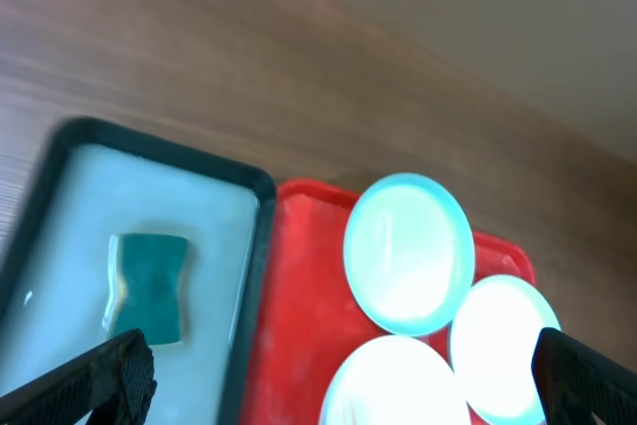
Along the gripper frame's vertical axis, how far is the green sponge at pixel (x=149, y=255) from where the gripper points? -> down 9.6 centimeters
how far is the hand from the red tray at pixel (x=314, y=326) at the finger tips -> roughly 30.9 centimeters
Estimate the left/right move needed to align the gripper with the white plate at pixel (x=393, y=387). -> right 5.5 centimeters
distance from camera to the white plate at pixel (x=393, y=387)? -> roughly 40.7 centimeters
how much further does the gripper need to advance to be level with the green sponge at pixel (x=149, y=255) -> roughly 19.3 centimeters
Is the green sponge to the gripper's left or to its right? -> left
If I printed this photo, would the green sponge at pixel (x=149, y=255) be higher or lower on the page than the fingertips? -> higher
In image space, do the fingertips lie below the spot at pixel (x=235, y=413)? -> no
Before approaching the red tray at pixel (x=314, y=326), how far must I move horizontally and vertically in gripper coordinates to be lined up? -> left 2.8 centimeters; down 20.4 centimeters
